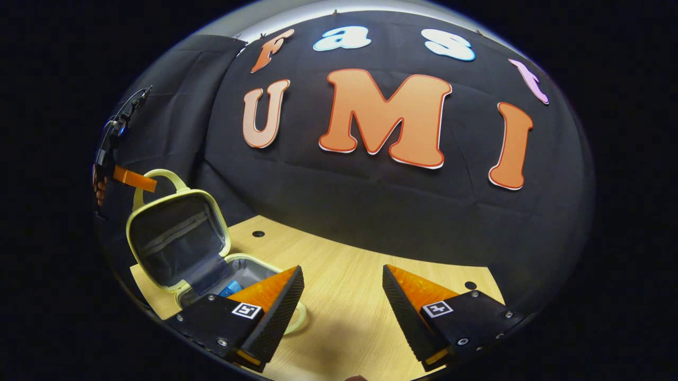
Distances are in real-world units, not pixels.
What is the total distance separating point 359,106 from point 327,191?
0.995 ft

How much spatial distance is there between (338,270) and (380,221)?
0.706 ft

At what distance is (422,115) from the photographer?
35.4cm

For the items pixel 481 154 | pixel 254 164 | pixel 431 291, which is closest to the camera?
pixel 431 291

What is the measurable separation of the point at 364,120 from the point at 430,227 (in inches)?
15.54

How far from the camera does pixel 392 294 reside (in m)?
0.106

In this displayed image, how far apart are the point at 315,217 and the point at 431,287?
527 mm

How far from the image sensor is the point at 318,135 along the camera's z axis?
1.556 feet

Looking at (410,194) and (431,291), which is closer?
(431,291)

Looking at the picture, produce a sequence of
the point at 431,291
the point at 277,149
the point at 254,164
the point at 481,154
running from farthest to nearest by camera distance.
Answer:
1. the point at 254,164
2. the point at 277,149
3. the point at 481,154
4. the point at 431,291

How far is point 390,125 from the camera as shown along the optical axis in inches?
15.48

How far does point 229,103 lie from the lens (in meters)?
0.591

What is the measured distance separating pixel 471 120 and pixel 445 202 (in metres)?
0.271

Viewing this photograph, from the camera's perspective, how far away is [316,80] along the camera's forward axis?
424 millimetres

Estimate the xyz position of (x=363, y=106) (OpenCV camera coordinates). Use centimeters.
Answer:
(5.4, -27.2, 40.1)

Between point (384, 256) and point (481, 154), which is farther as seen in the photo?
point (384, 256)

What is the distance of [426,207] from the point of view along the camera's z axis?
0.440m

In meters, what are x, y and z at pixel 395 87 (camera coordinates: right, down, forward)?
(0.141, -0.325, 0.353)

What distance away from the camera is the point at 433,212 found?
0.439 metres

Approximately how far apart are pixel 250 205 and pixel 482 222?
912 millimetres

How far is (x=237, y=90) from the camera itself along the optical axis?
560 millimetres

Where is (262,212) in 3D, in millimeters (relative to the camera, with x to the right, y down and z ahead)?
(-356, 87, 693)

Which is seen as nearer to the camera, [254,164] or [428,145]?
[428,145]
